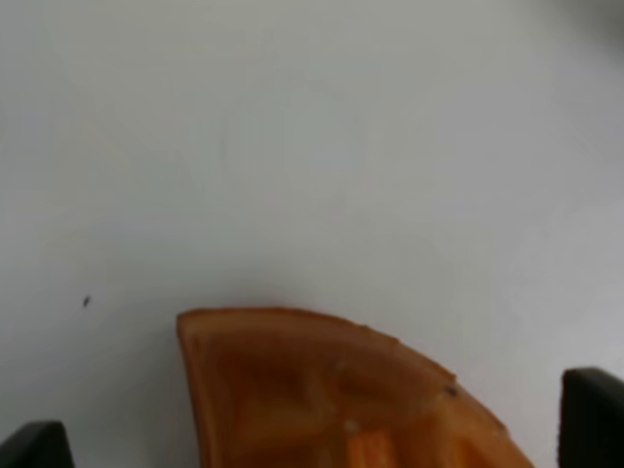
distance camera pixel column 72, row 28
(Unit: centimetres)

Depth: 16.3cm.

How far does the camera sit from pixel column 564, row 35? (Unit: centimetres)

I'd say 17.4cm.

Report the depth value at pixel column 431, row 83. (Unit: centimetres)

I'd say 17.2cm.

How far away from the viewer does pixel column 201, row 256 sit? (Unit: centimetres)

It's 16.8cm away.

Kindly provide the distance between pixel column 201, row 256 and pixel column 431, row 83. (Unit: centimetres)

~7.0cm

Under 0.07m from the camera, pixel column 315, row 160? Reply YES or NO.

NO

